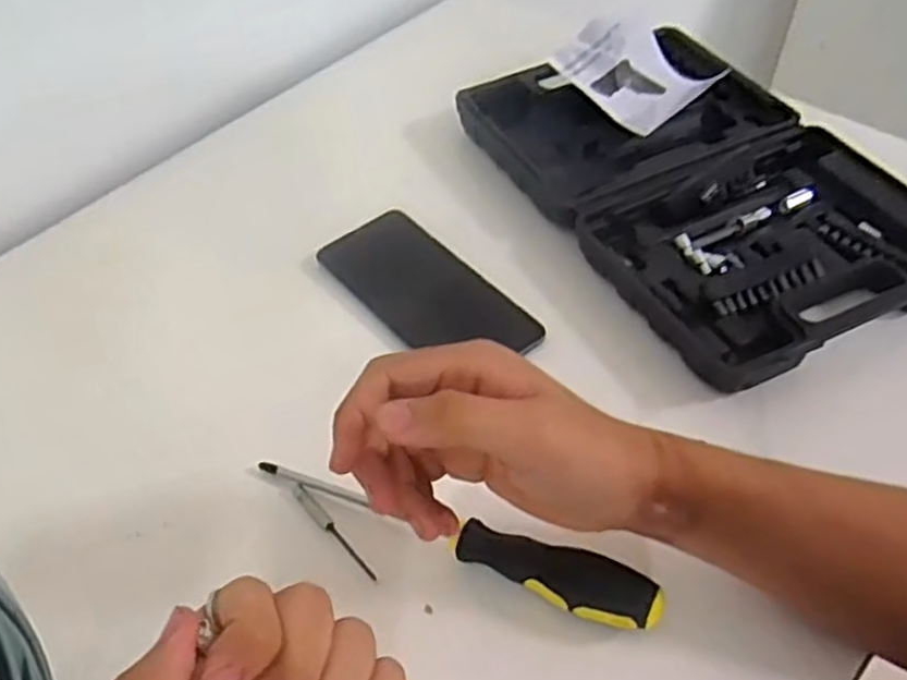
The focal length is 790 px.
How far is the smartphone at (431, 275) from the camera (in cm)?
54.2
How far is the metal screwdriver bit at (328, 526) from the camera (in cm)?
43.9
